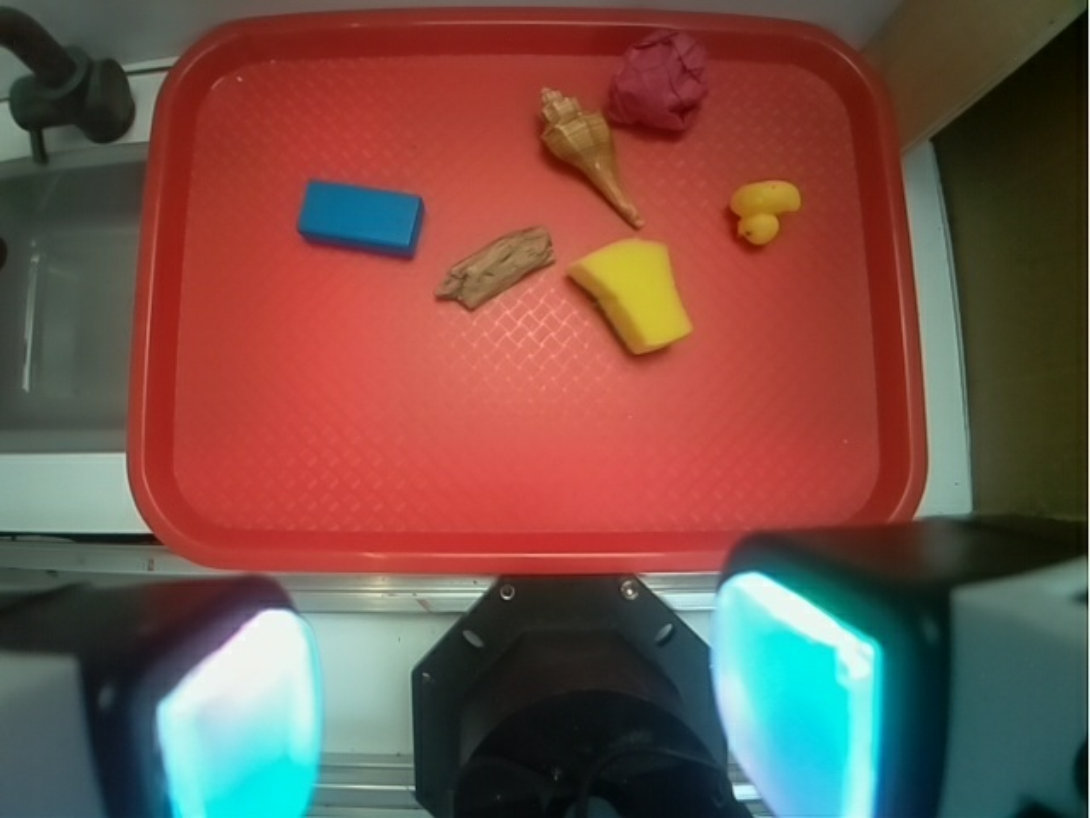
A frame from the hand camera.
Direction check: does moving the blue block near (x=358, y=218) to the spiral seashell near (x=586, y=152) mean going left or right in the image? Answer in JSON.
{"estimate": "right"}
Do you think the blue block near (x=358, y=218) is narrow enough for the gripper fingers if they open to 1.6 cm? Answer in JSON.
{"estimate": false}
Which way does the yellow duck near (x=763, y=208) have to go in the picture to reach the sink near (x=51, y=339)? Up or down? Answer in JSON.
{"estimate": "down"}
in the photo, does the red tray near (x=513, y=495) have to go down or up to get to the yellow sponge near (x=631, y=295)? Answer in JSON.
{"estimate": "up"}
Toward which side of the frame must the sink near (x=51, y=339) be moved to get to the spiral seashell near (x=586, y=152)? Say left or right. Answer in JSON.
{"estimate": "right"}
